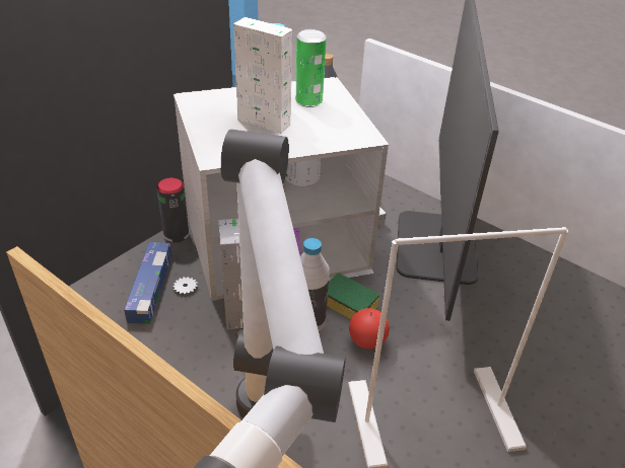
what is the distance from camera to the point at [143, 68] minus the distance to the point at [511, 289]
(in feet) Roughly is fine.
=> 1
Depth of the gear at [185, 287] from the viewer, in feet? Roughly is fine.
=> 4
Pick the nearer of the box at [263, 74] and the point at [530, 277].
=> box at [263, 74]
